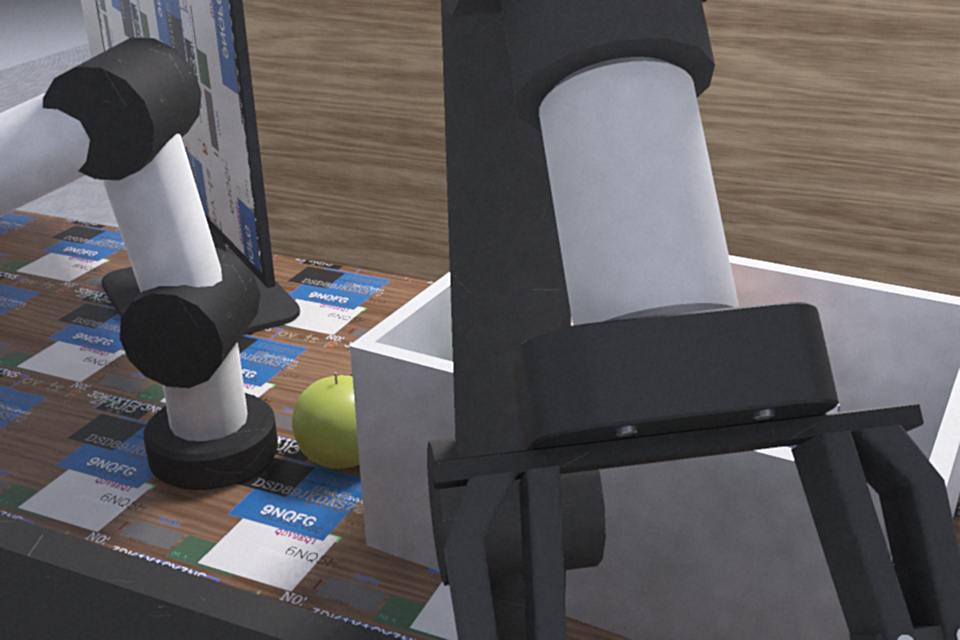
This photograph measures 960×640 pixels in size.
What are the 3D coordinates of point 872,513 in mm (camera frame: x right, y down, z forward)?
(95, 47, 267)

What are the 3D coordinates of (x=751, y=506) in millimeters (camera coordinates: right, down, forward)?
(158, 109, 639)

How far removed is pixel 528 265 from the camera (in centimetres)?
47.3

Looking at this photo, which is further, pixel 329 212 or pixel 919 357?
pixel 329 212

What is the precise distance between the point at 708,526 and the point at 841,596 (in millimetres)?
386

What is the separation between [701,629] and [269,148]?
1.167 meters

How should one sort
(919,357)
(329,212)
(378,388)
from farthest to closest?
(329,212) → (919,357) → (378,388)

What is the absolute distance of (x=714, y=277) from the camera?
0.903 ft

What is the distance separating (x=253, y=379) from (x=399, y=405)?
34.4 cm

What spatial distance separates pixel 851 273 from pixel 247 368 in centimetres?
76.4

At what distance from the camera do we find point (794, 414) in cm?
27.6

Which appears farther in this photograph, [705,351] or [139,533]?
[139,533]

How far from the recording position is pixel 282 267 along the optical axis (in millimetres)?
1282

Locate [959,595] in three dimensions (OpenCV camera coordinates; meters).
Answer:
(0.115, 0.066, 0.263)

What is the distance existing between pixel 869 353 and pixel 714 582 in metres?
0.255

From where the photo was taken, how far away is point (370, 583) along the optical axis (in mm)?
784

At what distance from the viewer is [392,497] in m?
0.787

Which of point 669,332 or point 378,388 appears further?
point 378,388

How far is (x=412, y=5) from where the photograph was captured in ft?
4.814

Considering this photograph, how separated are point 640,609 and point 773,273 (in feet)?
0.934

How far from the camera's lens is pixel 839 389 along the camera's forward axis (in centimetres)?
85.5

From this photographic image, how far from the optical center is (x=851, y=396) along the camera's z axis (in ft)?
2.795

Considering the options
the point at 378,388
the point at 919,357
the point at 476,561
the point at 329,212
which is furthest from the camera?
the point at 329,212
